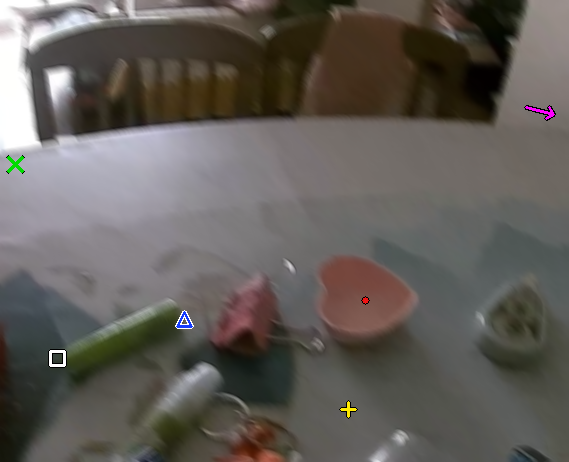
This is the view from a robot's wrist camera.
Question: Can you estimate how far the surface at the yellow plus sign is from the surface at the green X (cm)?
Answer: I'd say 43.6 centimetres.

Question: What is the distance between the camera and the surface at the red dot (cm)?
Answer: 35.0 centimetres, roughly.

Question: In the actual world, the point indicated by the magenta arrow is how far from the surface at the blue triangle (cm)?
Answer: They're about 104.9 centimetres apart.

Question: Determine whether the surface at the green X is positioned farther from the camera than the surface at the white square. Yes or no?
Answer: yes

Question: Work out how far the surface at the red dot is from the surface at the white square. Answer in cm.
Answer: Around 20.8 centimetres, point to point.

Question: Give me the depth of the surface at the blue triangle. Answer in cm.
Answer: About 34.9 centimetres.

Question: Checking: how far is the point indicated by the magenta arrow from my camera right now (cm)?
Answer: Depth: 108.1 centimetres.

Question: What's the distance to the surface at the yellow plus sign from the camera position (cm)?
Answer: Somewhere near 29.5 centimetres.

